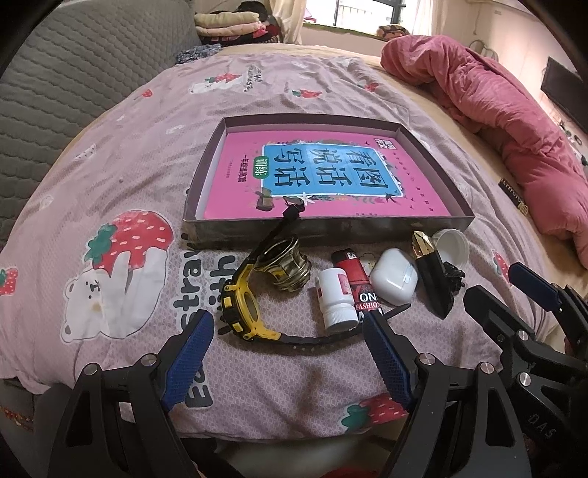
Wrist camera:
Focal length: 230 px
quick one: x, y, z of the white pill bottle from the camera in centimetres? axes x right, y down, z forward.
[3.3, 2.8, 16.8]
